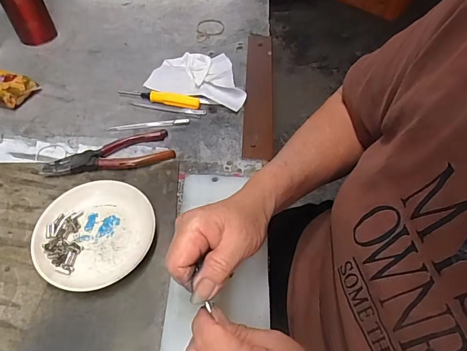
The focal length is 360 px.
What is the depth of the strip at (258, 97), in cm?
52.4
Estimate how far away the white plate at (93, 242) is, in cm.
37.8
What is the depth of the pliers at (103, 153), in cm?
44.2
